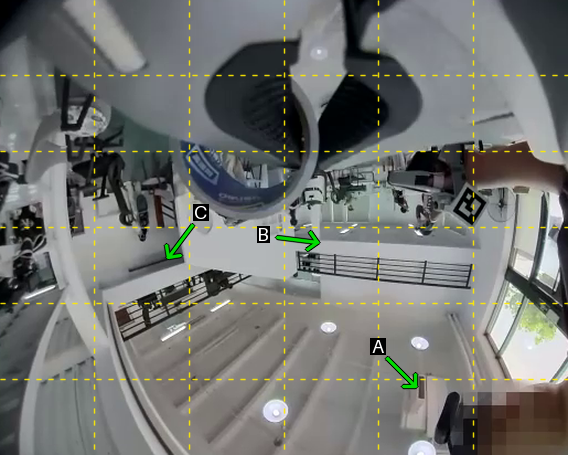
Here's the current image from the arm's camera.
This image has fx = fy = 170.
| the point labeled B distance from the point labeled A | 5.30m |
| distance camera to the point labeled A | 1.99m |
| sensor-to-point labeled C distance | 4.68m |
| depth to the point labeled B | 6.04m |
